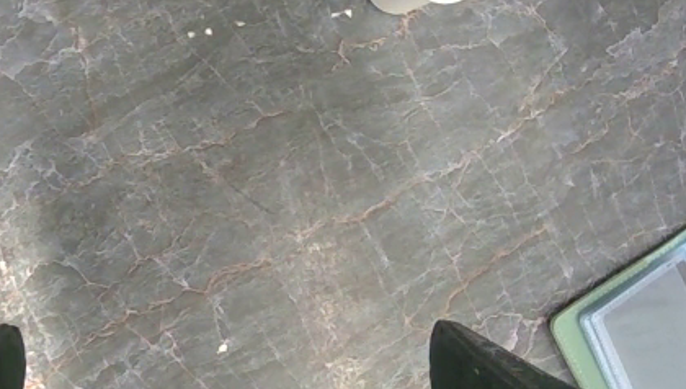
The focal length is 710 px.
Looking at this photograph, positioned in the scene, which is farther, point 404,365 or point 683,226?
point 683,226

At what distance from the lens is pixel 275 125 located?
0.987 ft

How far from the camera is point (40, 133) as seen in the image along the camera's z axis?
0.27 metres

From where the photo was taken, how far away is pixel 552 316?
34.8cm

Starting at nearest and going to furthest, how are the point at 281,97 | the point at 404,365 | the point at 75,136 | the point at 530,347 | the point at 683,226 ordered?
the point at 75,136 < the point at 281,97 < the point at 404,365 < the point at 530,347 < the point at 683,226

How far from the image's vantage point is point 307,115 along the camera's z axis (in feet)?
1.00

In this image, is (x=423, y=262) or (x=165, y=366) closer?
(x=165, y=366)

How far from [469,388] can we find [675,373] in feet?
0.91

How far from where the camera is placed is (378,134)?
1.038 feet

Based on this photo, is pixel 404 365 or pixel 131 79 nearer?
pixel 131 79

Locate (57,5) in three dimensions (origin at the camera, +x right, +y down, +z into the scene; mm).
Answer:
(-113, -75, 270)

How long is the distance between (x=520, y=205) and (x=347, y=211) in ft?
0.27

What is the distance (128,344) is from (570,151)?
219 mm

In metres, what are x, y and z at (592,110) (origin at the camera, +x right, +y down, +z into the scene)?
(0.112, -0.038, 0.351)

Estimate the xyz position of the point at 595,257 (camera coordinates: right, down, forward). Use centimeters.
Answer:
(11.7, 3.1, 35.4)

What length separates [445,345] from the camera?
14.2 cm

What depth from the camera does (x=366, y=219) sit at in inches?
12.42

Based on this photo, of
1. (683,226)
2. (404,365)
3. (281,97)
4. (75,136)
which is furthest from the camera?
(683,226)

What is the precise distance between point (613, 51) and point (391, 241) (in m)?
0.14

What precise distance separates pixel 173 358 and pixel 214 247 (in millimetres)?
50

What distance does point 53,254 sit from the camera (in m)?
0.27

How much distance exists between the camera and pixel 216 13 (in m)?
0.29

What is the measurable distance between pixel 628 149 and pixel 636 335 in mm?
88
